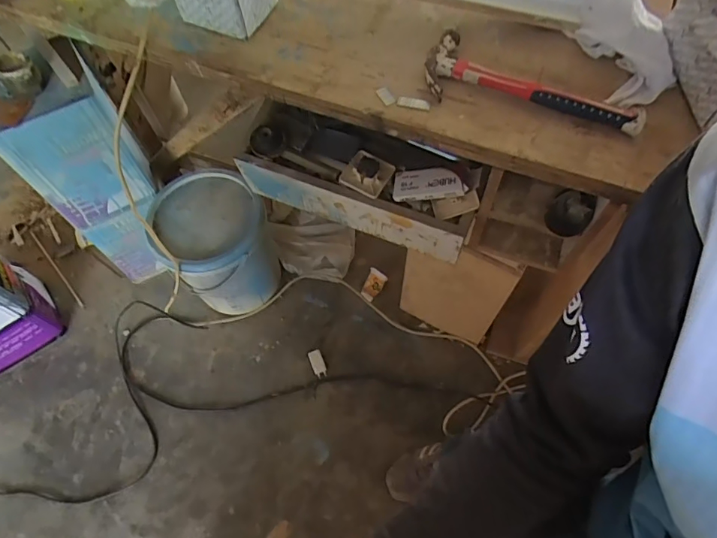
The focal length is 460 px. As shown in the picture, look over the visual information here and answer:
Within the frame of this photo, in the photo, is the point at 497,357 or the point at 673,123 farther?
the point at 497,357

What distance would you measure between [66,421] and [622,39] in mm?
1561

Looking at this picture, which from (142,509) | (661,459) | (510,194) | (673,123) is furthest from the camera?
(142,509)

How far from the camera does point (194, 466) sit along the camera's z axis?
121.8 cm

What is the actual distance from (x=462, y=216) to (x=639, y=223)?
55.1 cm

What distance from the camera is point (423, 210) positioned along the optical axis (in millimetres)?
825

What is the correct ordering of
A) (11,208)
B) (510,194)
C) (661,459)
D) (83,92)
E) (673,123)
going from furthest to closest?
(11,208) > (83,92) > (510,194) > (673,123) > (661,459)

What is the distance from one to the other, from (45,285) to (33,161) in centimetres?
63.5

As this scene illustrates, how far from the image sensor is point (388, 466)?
47.36 inches

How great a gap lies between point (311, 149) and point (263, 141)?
0.092 metres

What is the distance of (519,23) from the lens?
751 millimetres

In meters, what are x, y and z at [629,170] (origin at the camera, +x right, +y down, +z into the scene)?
(0.370, -0.134, 0.632)

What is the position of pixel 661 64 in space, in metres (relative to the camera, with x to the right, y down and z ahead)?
(0.447, -0.302, 0.684)

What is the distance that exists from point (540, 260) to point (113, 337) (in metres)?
1.251

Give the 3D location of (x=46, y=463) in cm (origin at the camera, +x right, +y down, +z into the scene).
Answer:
(-83.0, 51.9, 123.1)

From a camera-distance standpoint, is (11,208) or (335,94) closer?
(335,94)

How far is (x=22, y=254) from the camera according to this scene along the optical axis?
1.523 metres

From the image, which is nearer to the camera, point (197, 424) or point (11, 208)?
point (197, 424)

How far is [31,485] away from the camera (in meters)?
1.211

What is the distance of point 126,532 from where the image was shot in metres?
1.155

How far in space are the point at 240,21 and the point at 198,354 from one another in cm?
98.0

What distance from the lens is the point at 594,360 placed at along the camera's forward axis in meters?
0.313

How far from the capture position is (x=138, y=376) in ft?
4.435
